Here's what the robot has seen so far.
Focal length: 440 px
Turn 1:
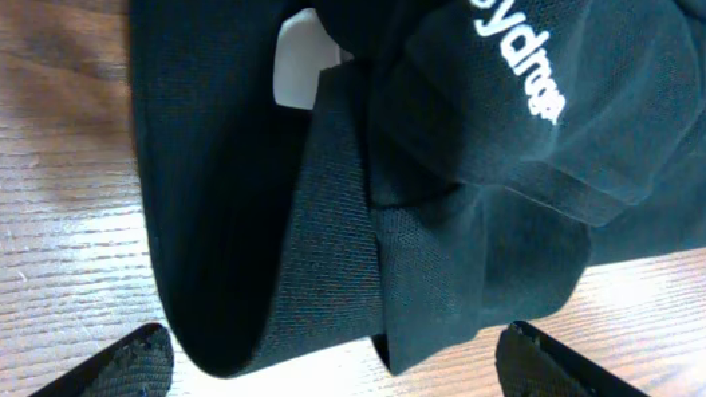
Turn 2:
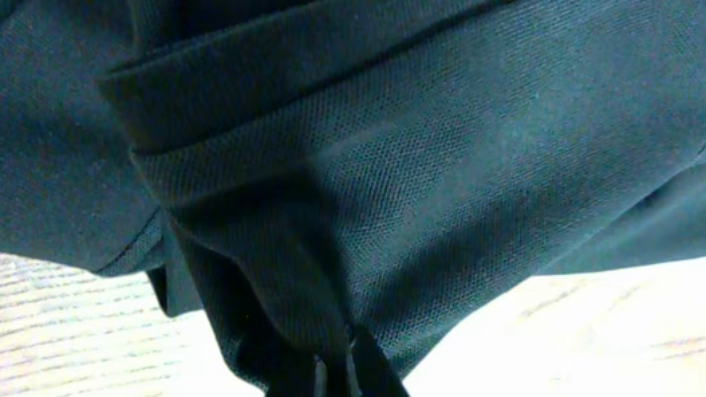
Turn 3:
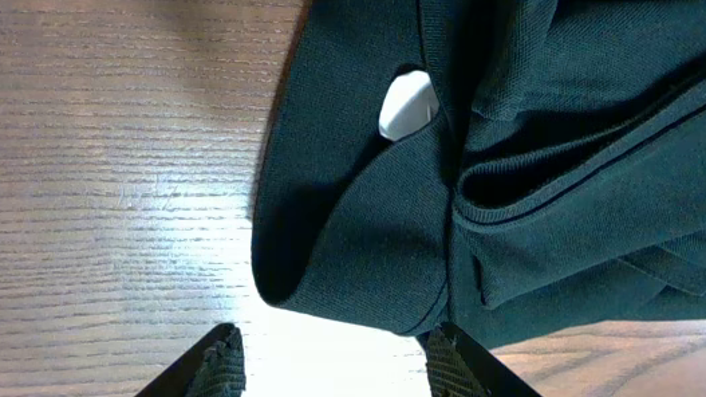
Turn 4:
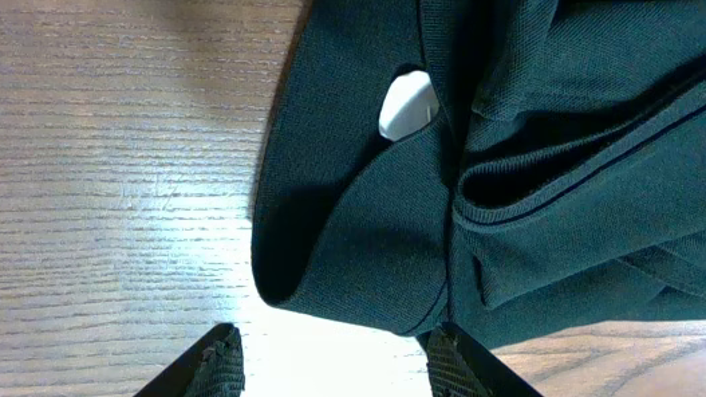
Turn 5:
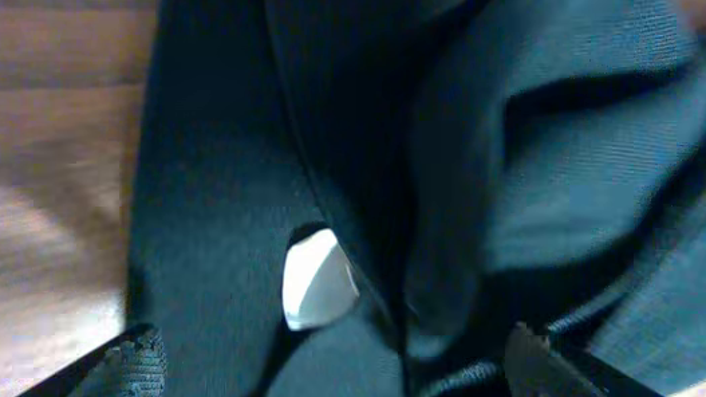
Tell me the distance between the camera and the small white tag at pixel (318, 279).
Approximately 117 mm

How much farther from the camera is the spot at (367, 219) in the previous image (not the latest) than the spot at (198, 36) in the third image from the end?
26 mm

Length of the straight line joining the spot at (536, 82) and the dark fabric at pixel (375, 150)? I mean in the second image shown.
Approximately 56 mm

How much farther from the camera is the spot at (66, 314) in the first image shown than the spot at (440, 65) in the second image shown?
20 mm

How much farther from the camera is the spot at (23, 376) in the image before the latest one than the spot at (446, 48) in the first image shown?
92 mm

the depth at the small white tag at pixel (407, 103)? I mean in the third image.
Approximately 166 mm

